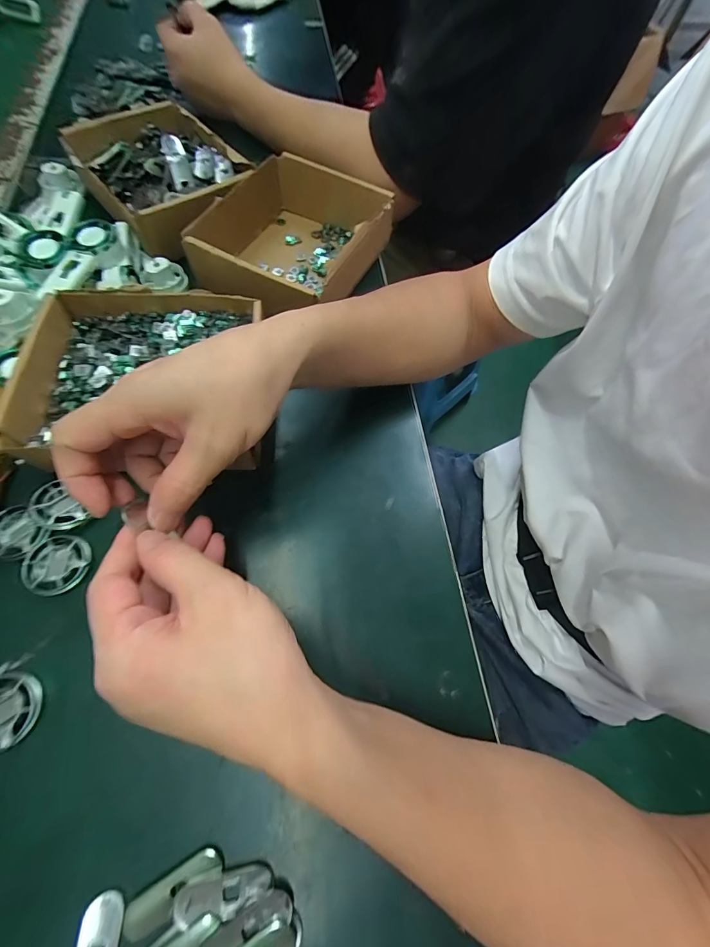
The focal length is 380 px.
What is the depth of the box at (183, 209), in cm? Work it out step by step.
Edge pixels: (60, 129), (183, 230)
Actual size ≈ 16.9 cm
Apparent size = √((183 − 60)² + (230 − 129)²) = 159 px
Depth = focal length × actual size / apparent size = 380 × 16.9 / 159 = 40.4 cm
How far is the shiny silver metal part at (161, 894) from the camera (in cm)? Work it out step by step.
Edge pixels: (121, 938), (220, 852)
Actual size ≈ 6.8 cm
Apparent size = √((220 − 121)² + (938 − 852)²) = 131 px
Depth = focal length × actual size / apparent size = 380 × 6.8 / 131 = 19.7 cm
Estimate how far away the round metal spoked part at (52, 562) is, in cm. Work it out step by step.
Edge pixels: (20, 566), (91, 566)
Actual size ≈ 4.8 cm
Apparent size = 91 − 20 = 71 px
Depth = focal length × actual size / apparent size = 380 × 4.8 / 71 = 25.7 cm
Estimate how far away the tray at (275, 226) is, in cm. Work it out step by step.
Edge pixels: (182, 234), (391, 232)
Actual size ≈ 20.9 cm
Apparent size = √((391 − 182)² + (234 − 232)²) = 209 px
Depth = focal length × actual size / apparent size = 380 × 20.9 / 209 = 38.0 cm
